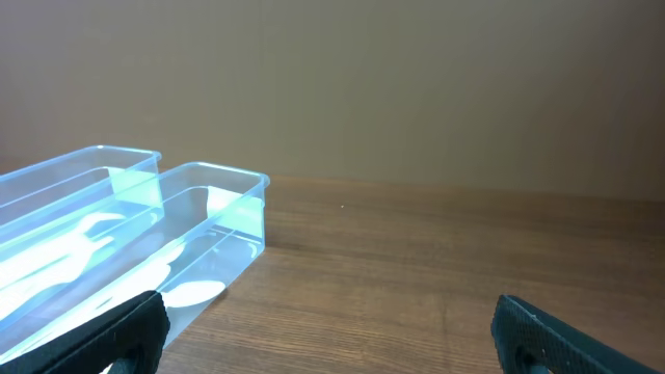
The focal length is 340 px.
Input: Please report the distance between the lens and the plain wall at column 417, row 84.
Options: 0.548m | 0.260m
Output: 0.548m
Input: Please report the distance between the lens and the spoon container at column 244, row 224.
Options: 0.856m | 0.390m | 1.879m
Output: 0.390m
Input: Please report the distance between the lens and the spot at pixel column 181, row 239.
Options: 0.067m | 0.143m | 0.647m | 0.304m
Output: 0.304m
Input: Please report the distance between the lens and the spot at pixel column 659, row 180.
Options: 0.992m | 0.552m
Output: 0.552m
Input: Please report the distance between the lens and the spot at pixel column 48, row 59.
Options: 0.635m | 0.292m
Output: 0.635m
Input: Please report the distance between the lens and the spot at pixel column 161, row 55.
Options: 0.596m | 2.733m | 1.276m | 0.278m
Output: 0.596m
Input: Which is nearer in depth, the spot at pixel column 155, row 138 or the spot at pixel column 567, row 162?
Options: the spot at pixel column 567, row 162 | the spot at pixel column 155, row 138
Output: the spot at pixel column 567, row 162
